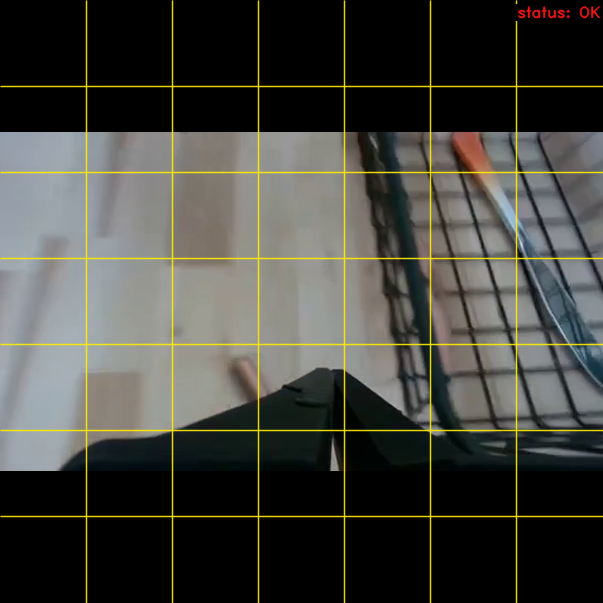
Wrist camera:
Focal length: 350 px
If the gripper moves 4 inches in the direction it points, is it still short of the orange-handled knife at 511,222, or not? Yes
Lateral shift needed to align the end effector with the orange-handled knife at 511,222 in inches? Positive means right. +5.8
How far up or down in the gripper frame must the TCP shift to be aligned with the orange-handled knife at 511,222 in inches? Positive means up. +1.5
